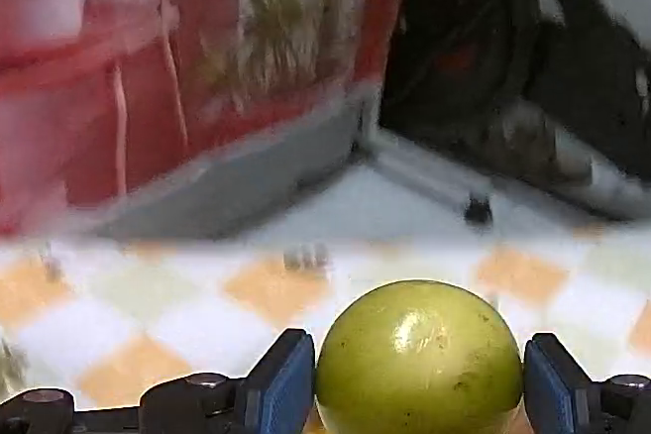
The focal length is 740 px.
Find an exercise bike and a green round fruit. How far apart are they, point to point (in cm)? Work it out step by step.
Exercise bike: pixel (504, 23), depth ~ 134.5 cm
Green round fruit: pixel (421, 372), depth ~ 14.4 cm
Offset in the image plane ~ 35.9 cm
Depth offset = 134.5 - 14.4 = 120.1 cm
Distance = sqrt(offset in the image plane**2 + depth offset**2) = sqrt(35.9**2 + 120.1**2) = 125.4 cm
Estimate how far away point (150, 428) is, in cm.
9.0
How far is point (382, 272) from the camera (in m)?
0.48
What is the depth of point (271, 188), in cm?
127.9
